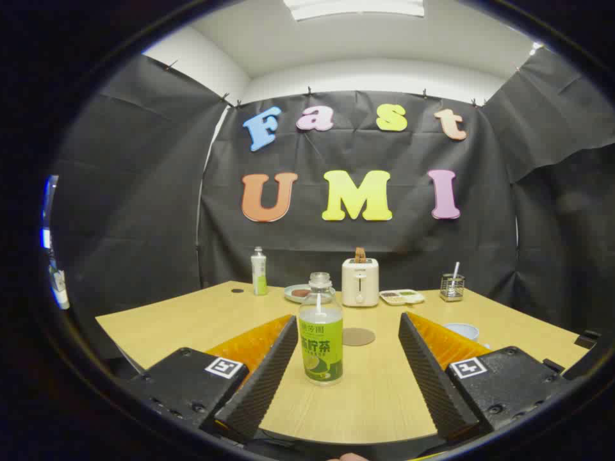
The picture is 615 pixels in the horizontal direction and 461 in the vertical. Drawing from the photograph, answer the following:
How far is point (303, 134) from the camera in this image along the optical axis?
1.016 metres

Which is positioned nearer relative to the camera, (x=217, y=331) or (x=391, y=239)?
(x=217, y=331)

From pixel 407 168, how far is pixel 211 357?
1.060 m

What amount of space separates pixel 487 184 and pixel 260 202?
3.960 ft

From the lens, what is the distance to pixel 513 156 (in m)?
0.606

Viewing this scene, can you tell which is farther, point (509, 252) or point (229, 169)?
point (229, 169)

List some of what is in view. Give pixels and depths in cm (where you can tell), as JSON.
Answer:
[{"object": "clear bottle", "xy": [321, 333]}, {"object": "round brown coaster", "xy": [359, 337], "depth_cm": 37.6}, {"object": "wire holder", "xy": [451, 288]}, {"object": "plate", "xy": [289, 296], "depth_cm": 68.2}, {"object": "pale cup", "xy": [463, 330]}, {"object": "small white-and-green bottle", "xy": [259, 272], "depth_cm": 75.1}]

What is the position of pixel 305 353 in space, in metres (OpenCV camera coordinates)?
(-0.012, 0.177, 0.217)

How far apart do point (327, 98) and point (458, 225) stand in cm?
113.0

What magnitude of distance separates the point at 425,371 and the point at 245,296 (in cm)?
74.5

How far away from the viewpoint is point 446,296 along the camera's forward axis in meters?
0.559

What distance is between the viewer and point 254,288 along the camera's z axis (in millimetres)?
744

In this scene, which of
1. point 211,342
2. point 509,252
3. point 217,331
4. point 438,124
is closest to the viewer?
point 211,342

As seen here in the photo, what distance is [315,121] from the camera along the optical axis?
1.006 metres

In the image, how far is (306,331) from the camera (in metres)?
0.215

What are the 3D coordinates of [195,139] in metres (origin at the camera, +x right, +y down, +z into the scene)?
(-0.708, -0.609, 0.973)

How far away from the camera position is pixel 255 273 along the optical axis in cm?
75.0

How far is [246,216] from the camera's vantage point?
102.2 centimetres
